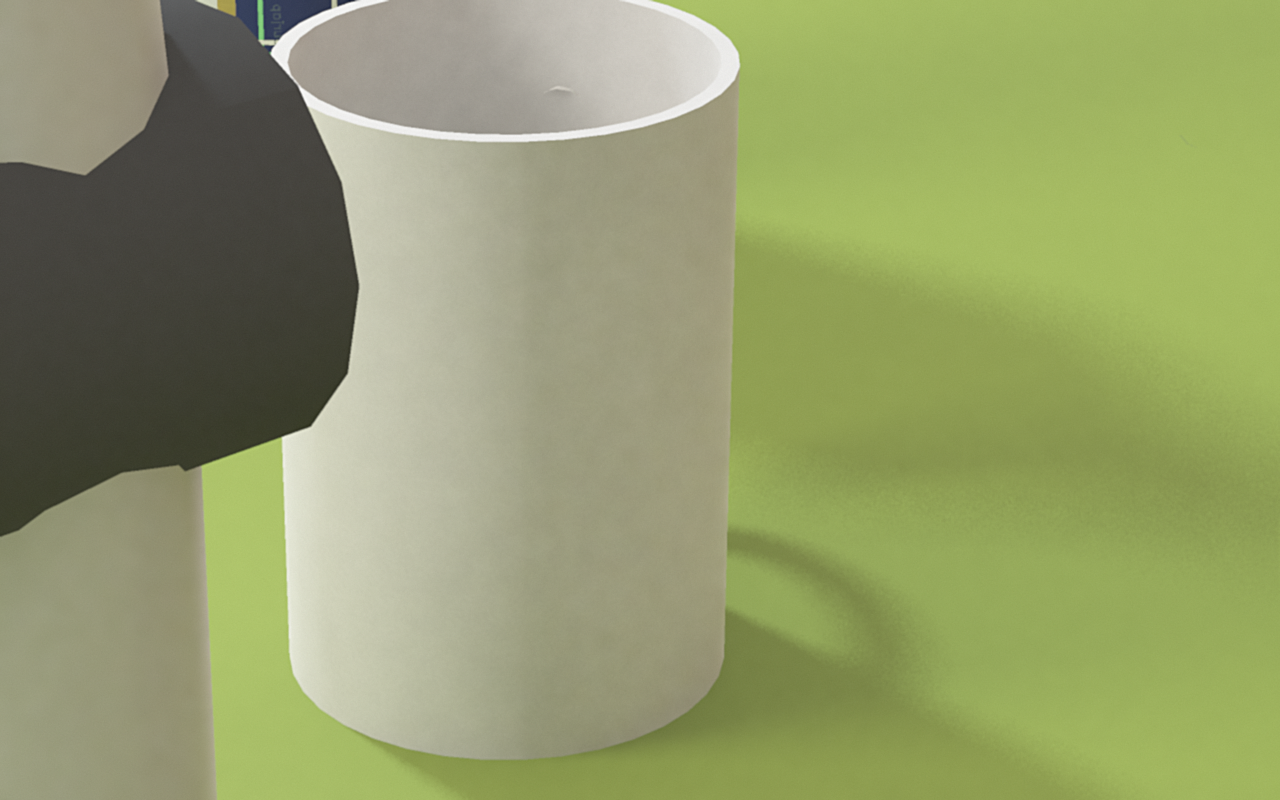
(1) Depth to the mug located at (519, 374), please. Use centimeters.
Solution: 55.8
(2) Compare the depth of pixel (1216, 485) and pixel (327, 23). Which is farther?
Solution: pixel (1216, 485)
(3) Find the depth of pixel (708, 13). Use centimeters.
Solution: 94.8
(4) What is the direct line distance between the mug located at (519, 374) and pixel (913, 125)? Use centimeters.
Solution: 33.2
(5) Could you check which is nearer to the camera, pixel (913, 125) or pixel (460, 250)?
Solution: pixel (460, 250)
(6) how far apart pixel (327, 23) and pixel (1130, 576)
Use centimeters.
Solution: 18.7
